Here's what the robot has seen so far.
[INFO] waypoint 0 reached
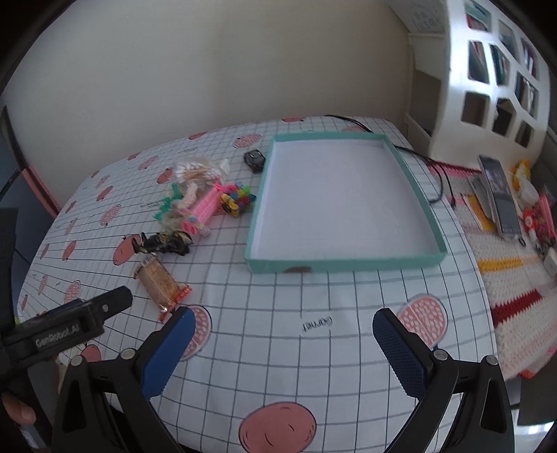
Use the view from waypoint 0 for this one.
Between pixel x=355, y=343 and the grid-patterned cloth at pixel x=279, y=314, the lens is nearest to pixel x=355, y=343.
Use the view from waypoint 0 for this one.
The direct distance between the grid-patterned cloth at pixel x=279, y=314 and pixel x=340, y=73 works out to 60.7 centimetres.
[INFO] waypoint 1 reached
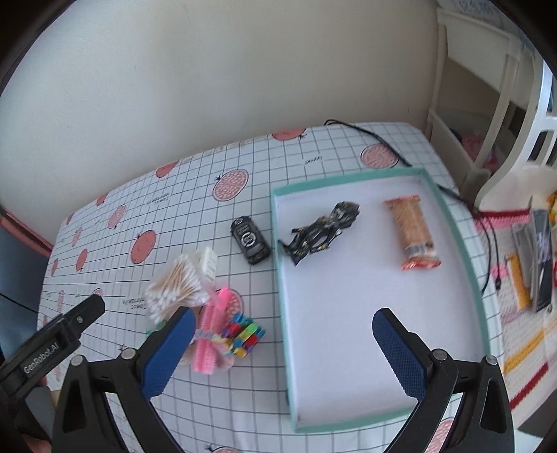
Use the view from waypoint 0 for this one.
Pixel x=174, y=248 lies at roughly 27.3 centimetres from the camera.
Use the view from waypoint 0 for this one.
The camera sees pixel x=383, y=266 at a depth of 22.2 centimetres.
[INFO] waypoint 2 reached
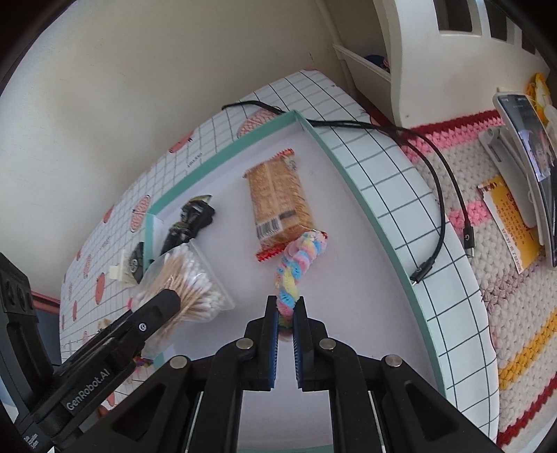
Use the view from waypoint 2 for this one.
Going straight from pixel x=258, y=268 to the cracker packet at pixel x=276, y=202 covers 5.6 centimetres.
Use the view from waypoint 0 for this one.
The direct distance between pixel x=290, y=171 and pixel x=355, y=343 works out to 28.4 centimetres.
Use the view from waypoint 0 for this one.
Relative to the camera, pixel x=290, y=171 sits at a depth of 35.3 centimetres.
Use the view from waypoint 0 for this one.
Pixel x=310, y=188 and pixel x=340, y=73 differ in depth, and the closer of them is pixel x=310, y=188.
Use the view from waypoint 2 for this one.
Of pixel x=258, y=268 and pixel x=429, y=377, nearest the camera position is pixel x=429, y=377.
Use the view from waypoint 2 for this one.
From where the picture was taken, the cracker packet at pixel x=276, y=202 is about 16.7 centimetres away.
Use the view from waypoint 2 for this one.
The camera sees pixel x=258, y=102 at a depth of 26.3 centimetres.
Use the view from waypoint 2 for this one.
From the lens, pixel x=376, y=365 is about 6.5 centimetres away.
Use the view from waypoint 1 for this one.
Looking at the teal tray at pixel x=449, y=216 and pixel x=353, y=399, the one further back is the teal tray at pixel x=449, y=216.
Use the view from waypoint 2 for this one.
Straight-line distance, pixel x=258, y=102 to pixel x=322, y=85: 9.7 centimetres.
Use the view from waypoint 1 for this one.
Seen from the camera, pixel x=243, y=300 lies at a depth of 24.3 centimetres.
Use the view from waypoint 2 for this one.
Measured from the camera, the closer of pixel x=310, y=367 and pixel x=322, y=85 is pixel x=310, y=367.
